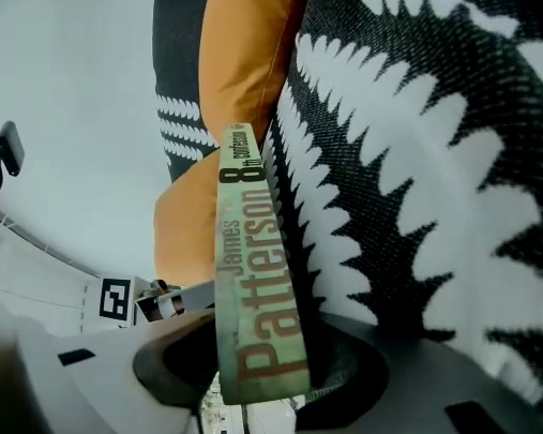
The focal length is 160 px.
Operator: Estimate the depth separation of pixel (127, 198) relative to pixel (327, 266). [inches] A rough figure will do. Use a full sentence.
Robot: Pixel (127, 198) is more remote from the camera than pixel (327, 266) by 22 inches.
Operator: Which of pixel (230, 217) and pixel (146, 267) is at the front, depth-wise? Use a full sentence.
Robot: Measured from the camera, the closer of pixel (230, 217) and pixel (146, 267) is pixel (230, 217).
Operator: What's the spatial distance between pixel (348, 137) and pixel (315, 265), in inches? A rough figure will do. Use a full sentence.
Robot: The estimated distance from pixel (315, 265) to pixel (348, 137) is 3 inches.
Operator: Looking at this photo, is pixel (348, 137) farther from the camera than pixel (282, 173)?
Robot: No
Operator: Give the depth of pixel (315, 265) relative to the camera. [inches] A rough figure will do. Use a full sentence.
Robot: Along the camera's viewing axis, pixel (315, 265) is 4 inches out.
